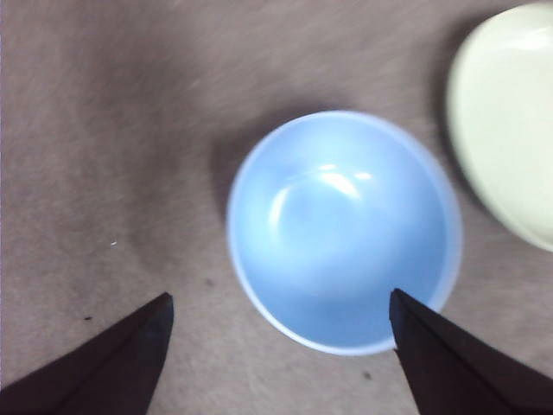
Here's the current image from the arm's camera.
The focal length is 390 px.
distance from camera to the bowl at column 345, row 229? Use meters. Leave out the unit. 0.270
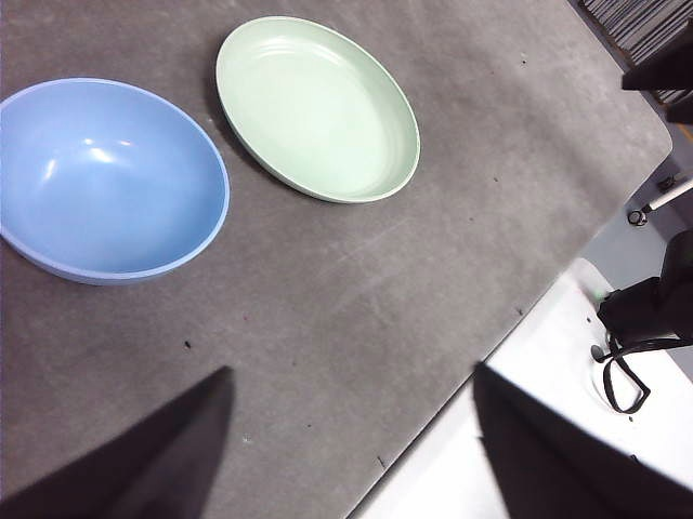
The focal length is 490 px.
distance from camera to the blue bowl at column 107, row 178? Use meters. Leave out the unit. 0.334
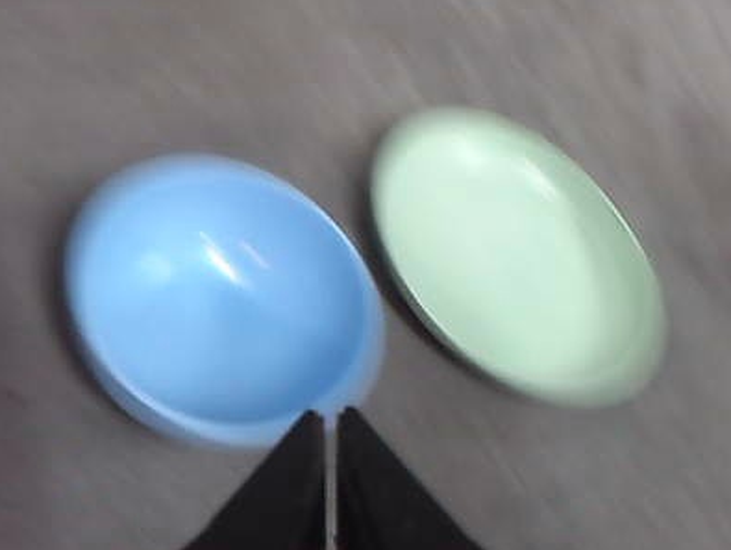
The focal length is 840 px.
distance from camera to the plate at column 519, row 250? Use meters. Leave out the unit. 0.539
